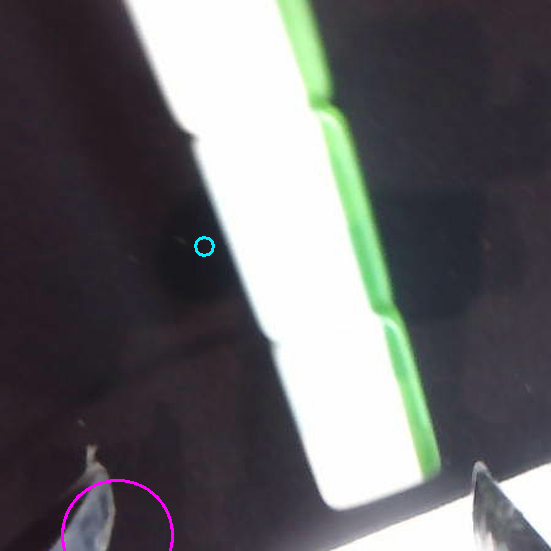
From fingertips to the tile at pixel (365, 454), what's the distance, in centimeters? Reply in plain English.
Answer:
The gap is 1.4 centimetres.
